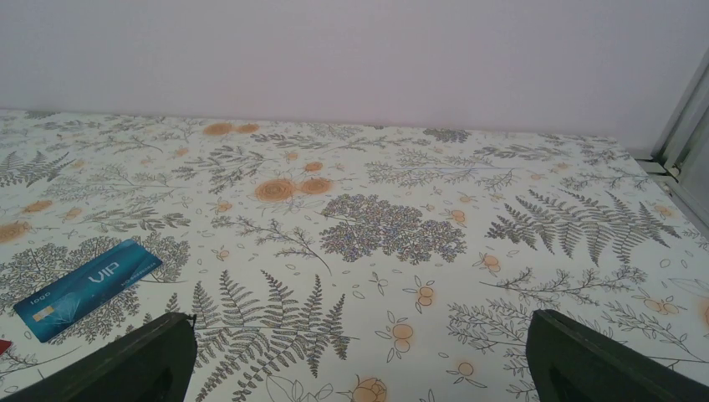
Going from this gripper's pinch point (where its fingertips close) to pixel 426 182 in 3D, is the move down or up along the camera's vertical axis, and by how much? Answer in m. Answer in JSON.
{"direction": "up", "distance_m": 0.055}

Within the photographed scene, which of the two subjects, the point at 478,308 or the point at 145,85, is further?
the point at 145,85

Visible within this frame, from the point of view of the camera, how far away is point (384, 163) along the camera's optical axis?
39.7 cm

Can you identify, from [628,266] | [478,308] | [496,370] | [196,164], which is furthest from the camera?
[196,164]

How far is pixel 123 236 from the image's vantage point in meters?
0.311

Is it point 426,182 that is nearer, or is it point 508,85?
point 426,182

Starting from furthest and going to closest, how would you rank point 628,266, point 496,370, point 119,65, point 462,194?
point 119,65, point 462,194, point 628,266, point 496,370

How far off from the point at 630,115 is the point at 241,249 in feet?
1.505

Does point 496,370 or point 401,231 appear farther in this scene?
point 401,231

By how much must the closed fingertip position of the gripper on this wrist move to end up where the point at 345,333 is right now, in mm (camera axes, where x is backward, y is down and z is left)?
(-134, 49, 9)

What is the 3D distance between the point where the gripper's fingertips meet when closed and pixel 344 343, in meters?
0.139

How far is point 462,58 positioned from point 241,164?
11.08 inches

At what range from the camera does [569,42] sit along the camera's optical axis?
384 millimetres

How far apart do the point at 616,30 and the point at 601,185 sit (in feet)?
0.546

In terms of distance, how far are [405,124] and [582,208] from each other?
0.232 metres

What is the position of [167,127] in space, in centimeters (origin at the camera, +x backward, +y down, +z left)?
(-48.9, -10.5, 25.9)

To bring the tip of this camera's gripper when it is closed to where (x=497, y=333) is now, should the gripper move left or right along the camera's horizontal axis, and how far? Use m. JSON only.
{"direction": "right", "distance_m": 0.087}

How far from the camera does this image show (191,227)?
0.318m

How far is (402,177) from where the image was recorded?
37.3cm

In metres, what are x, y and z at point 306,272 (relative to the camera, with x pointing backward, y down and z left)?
(-0.272, 0.052, 0.038)

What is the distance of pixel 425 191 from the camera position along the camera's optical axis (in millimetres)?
351

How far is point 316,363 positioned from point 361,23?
0.360 meters

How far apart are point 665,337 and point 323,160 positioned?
0.324m

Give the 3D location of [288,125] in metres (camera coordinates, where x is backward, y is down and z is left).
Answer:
(-0.485, -0.106, 0.092)

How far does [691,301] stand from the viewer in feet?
0.789

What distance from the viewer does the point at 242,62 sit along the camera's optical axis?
460 millimetres

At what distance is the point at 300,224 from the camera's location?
12.52 inches
